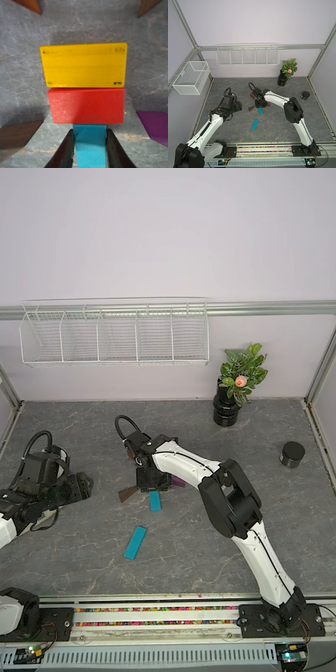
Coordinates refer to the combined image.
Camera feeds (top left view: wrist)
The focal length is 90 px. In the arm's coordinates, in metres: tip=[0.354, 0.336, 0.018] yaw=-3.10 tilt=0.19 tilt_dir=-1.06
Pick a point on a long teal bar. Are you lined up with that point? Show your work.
Long teal bar: at (90, 143)
Spot straight below the gripper: (89, 135)
Gap right in the picture ~ 0.001 m
Gap up in the picture ~ 0.000 m
Picture right, in the arm's axes = (cos(yaw), sin(yaw)) = (cos(-3.10), sin(-3.10)) = (-0.999, -0.042)
Picture up, in the arm's axes = (-sin(yaw), cos(yaw)) = (0.042, -0.999)
Move = gap right * picture right + gap up * picture up = 0.001 * (-0.999, -0.042) + 0.000 * (0.042, -0.999) = (-0.001, 0.000) m
New position = tip + move = (0.354, 0.336) + (-0.001, 0.000) = (0.353, 0.336) m
Length of the move = sqrt((-0.001)**2 + 0.000**2) = 0.001 m
Lined up (within 0.02 m)? 0.001 < 0.02, so yes
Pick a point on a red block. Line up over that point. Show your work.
Red block: at (86, 106)
Spot straight below the gripper: (89, 135)
Gap right in the picture ~ -0.002 m
Gap up in the picture ~ 0.036 m
Picture right, in the arm's axes = (cos(yaw), sin(yaw)) = (cos(-3.10), sin(-3.10)) = (-0.999, -0.042)
Picture up, in the arm's axes = (-sin(yaw), cos(yaw)) = (0.042, -0.999)
Move = gap right * picture right + gap up * picture up = -0.002 * (-0.999, -0.042) + 0.036 * (0.042, -0.999) = (0.004, -0.036) m
New position = tip + move = (0.354, 0.336) + (0.004, -0.036) = (0.358, 0.300) m
Length of the move = sqrt(0.004**2 + (-0.036)**2) = 0.036 m
Lined up to begin with (within 0.02 m)? 0.036 >= 0.02, so no
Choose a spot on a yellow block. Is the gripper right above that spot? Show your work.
Yellow block: at (83, 65)
Spot straight below the gripper: (89, 135)
Gap right in the picture ~ -0.004 m
Gap up in the picture ~ 0.066 m
Picture right, in the arm's axes = (cos(yaw), sin(yaw)) = (cos(-3.10), sin(-3.10)) = (-0.999, -0.042)
Picture up, in the arm's axes = (-sin(yaw), cos(yaw)) = (0.042, -0.999)
Move = gap right * picture right + gap up * picture up = -0.004 * (-0.999, -0.042) + 0.066 * (0.042, -0.999) = (0.007, -0.066) m
New position = tip + move = (0.354, 0.336) + (0.007, -0.066) = (0.361, 0.270) m
Length of the move = sqrt(0.007**2 + (-0.066)**2) = 0.066 m
Lined up (within 0.02 m)? 0.066 >= 0.02, so no
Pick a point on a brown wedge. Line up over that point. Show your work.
Brown wedge: at (5, 139)
Spot straight below the gripper: (89, 135)
Gap right in the picture ~ -0.080 m
Gap up in the picture ~ 0.000 m
Picture right, in the arm's axes = (cos(yaw), sin(yaw)) = (cos(-3.10), sin(-3.10)) = (-0.999, -0.042)
Picture up, in the arm's axes = (-sin(yaw), cos(yaw)) = (0.042, -0.999)
Move = gap right * picture right + gap up * picture up = -0.080 * (-0.999, -0.042) + 0.000 * (0.042, -0.999) = (0.080, 0.003) m
New position = tip + move = (0.354, 0.336) + (0.080, 0.003) = (0.434, 0.339) m
Length of the move = sqrt(0.080**2 + 0.003**2) = 0.080 m
Lined up to begin with (within 0.02 m)? 0.080 >= 0.02, so no
